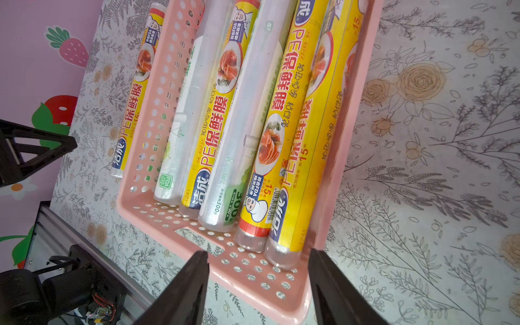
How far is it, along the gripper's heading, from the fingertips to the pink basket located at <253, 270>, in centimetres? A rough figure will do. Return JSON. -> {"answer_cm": 6}
